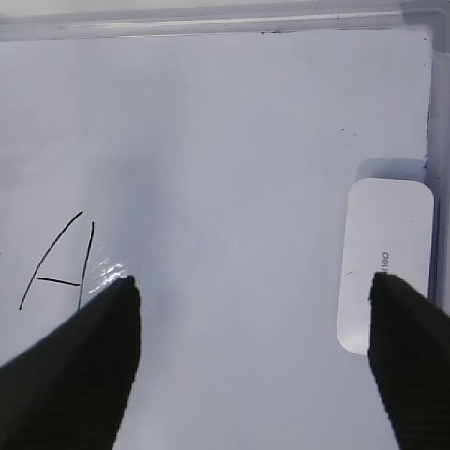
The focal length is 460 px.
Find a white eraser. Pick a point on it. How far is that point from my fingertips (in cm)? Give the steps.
Where the fingertips would meet: pixel (251, 304), depth: about 12.1 cm
White eraser: pixel (390, 211), depth: about 34.4 cm
Ahead = object depth - fingertip depth = 34.4 - 12.1 = 22.3 cm
Right of the fingertips: about 10.1 cm
Down from the fingertips: about -2.3 cm
Total distance = sqrt(ahead^2 + right^2 + down^2) = sqrt(22.3^2 + 10.1^2 + (-2.3)^2) = 24.6 cm
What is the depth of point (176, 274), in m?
0.416
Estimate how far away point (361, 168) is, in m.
0.381
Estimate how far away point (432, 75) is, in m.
0.373
